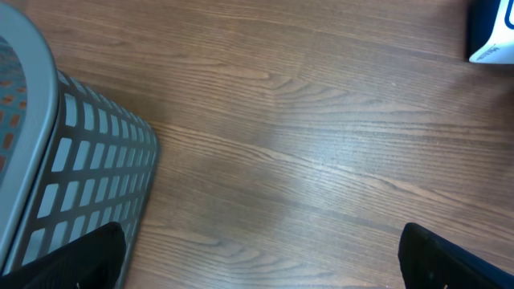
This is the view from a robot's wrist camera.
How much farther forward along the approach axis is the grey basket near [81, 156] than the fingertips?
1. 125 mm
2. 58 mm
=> 1
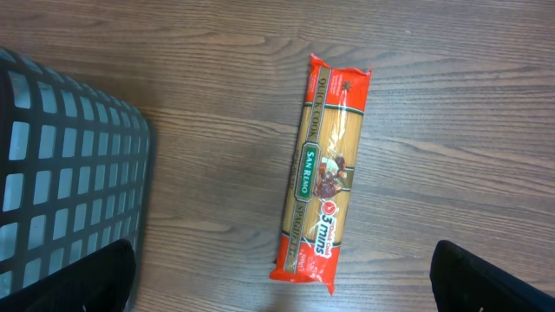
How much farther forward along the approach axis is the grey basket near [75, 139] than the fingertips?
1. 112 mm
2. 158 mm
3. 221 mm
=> 2
